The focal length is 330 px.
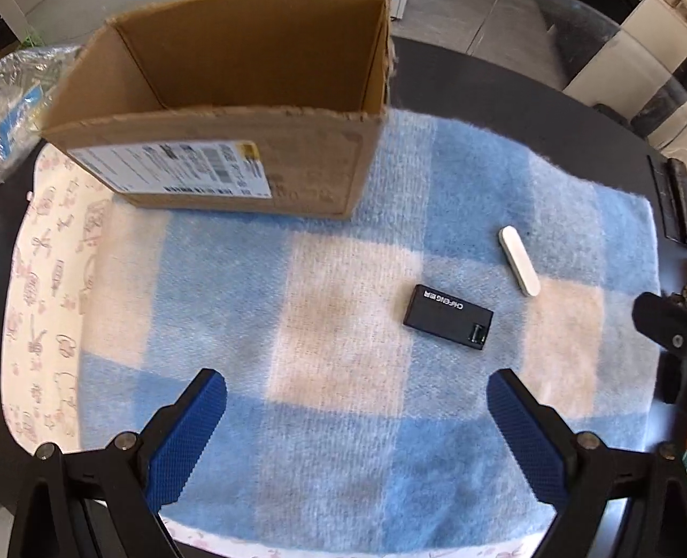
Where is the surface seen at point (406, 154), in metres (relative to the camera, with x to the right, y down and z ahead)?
(0.051, -0.102, 0.252)

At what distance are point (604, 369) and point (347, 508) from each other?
26.3 centimetres

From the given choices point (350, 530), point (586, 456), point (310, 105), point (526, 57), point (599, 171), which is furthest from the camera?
point (526, 57)

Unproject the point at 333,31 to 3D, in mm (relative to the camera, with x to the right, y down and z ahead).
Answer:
(-8, -156, 164)

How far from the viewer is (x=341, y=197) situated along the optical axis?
20.0 cm

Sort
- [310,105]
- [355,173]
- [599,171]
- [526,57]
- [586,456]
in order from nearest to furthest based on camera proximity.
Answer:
[586,456] → [355,173] → [310,105] → [599,171] → [526,57]

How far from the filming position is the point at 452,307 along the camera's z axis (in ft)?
0.757

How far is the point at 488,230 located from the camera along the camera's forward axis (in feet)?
0.811

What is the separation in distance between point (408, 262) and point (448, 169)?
3.42 inches

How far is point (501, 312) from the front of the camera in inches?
9.36

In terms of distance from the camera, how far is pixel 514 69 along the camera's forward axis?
117.6cm

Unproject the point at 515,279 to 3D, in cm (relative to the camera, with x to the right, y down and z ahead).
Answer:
(14.0, 0.0, 24.2)

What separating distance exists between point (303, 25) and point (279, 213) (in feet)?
0.443

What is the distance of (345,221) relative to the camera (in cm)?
24.2

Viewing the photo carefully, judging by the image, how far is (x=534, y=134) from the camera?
11.62 inches

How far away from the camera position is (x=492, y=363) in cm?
23.1

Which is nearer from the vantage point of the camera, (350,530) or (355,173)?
(355,173)

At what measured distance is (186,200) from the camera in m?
0.216

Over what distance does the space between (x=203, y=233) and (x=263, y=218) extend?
1.91 inches

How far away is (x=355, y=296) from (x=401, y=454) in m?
0.123

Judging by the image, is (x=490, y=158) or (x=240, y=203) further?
(x=490, y=158)

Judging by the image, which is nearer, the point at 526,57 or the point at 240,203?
the point at 240,203

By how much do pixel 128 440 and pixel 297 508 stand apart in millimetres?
186
